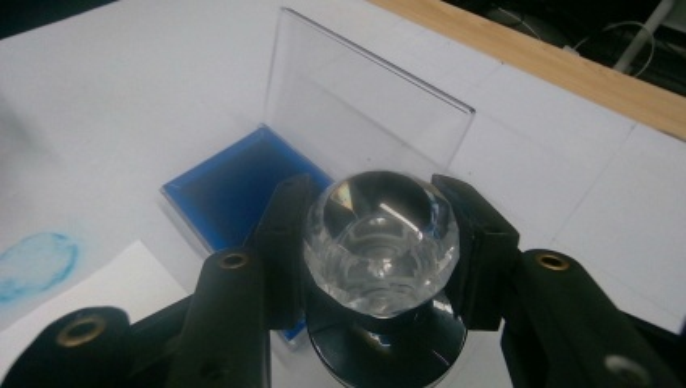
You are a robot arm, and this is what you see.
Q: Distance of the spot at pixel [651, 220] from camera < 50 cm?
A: Yes
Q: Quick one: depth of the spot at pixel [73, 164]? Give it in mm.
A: 263 mm
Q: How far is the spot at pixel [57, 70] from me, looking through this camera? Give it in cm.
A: 33.4 cm
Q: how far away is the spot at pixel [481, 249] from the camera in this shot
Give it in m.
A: 0.074 m
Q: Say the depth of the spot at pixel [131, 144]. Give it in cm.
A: 27.4 cm
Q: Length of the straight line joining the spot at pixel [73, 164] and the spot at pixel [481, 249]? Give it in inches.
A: 11.8 in
